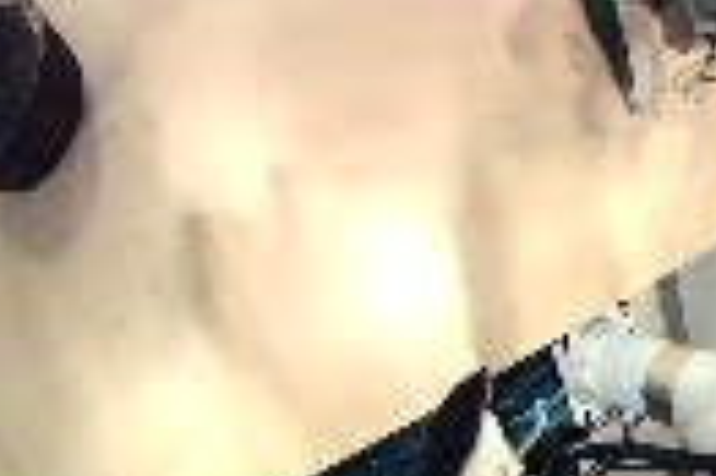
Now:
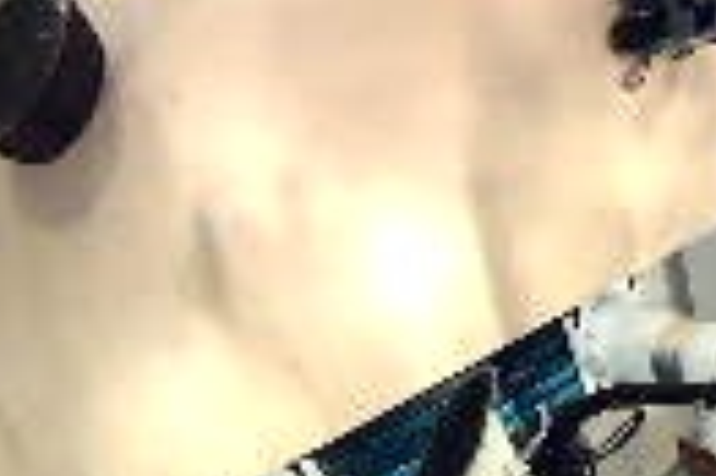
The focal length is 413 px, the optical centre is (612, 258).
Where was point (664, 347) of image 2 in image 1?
[655, 375]
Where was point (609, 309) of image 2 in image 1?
[599, 334]
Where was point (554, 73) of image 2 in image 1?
[545, 93]
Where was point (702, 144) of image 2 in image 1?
[696, 166]
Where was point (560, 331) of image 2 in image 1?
[549, 357]
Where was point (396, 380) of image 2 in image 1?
[384, 411]
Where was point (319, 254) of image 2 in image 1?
[306, 282]
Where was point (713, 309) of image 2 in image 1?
[704, 324]
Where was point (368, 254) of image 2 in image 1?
[357, 282]
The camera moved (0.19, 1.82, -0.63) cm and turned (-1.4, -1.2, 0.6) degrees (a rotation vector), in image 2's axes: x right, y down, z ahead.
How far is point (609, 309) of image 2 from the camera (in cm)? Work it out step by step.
Same point in image 1: (599, 334)
Lens distortion: small
With the camera's turn undone = (599, 334) rotated by (1.4, 1.2, -0.6) degrees = (608, 324)
Shift in y = 324 - 309 = 15 px
Pixels from centre = 324 - 258 = 66 px
Depth = (focal length * move down - pixels from centre * move ahead) / shift = (413 * 1.82 - 66 * (-0.63)) / 15 = (751.66 - (-41.58)) / 15 = 793.24 / 15 = 52.9 cm
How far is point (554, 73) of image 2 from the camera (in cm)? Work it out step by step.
Same point in image 1: (545, 93)
Lens distortion: too large to triangulate
Depth by eye ~ 43.8 cm
